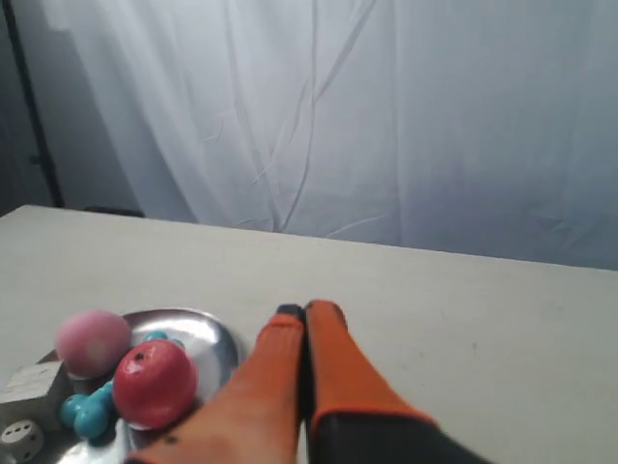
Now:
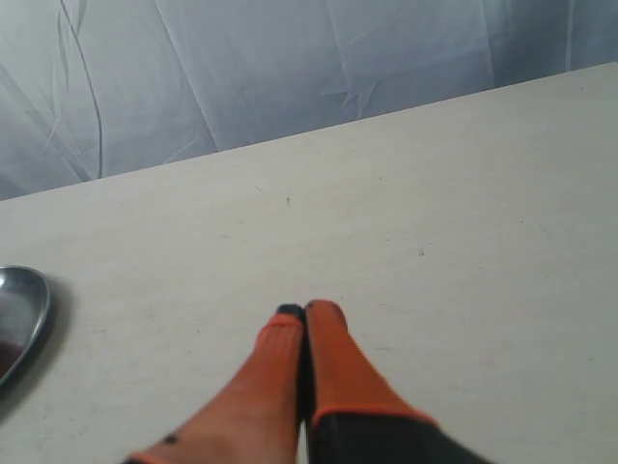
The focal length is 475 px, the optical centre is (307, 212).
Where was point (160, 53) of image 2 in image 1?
[381, 135]
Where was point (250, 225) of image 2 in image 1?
[433, 362]
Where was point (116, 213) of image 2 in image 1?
[304, 283]
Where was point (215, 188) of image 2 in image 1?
[401, 296]
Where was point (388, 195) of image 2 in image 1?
[594, 394]
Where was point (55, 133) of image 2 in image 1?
[265, 173]
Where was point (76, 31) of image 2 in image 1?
[316, 98]
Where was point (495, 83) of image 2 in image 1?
out of view
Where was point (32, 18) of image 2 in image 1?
[282, 79]
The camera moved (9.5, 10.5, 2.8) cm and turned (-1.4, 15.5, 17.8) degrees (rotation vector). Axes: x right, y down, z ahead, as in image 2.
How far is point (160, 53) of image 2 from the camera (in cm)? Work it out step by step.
In image 1: (381, 135)
Lens distortion: small
Without the rotation = (381, 135) rotated by (1.4, -15.5, -17.8) degrees = (225, 124)
Shift in y = 124 − 53 = 71 px
Pixels from centre = 124 − 212 = -88 px
Depth = (focal length × move down − pixels from centre × move ahead) / shift = (475 × 10.5 − (-88) × 2.8) / 71 = (4987.5 − (-246.4)) / 71 = 5233.9 / 71 = 73.7 cm
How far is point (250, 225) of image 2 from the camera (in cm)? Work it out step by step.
In image 1: (433, 362)
Lens distortion: small
Without the rotation = (433, 362) rotated by (1.4, -15.5, -17.8) degrees = (339, 319)
Shift in y = 319 − 225 = 94 px
Pixels from centre = 319 − 212 = 107 px
Depth = (focal length × move down − pixels from centre × move ahead) / shift = (475 × 10.5 − 107 × 2.8) / 94 = (4987.5 − 299.6) / 94 = 4687.9 / 94 = 49.9 cm
